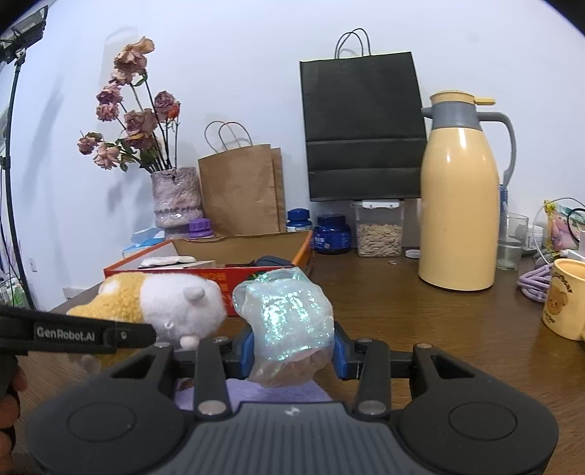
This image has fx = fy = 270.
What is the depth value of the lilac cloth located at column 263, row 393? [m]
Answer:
about 0.205 m
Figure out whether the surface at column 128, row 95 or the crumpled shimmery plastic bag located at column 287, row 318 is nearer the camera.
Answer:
the crumpled shimmery plastic bag located at column 287, row 318
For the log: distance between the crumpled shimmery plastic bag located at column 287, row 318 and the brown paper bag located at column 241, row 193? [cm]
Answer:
about 54.3 cm
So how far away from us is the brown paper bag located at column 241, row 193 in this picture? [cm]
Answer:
about 61.4 cm
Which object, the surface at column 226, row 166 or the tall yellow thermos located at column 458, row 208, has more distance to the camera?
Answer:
the surface at column 226, row 166
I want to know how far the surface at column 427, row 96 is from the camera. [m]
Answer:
about 0.516 m
